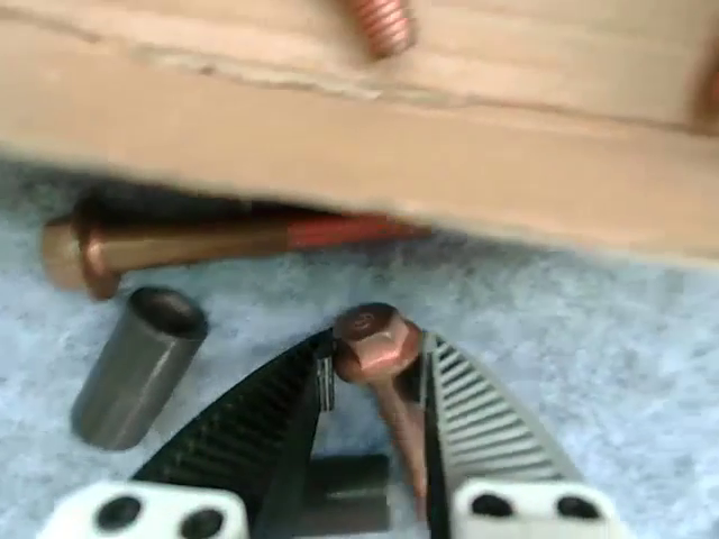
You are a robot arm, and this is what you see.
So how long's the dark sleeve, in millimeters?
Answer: 41 millimeters.
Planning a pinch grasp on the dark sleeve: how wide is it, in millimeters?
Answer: 18 millimeters.
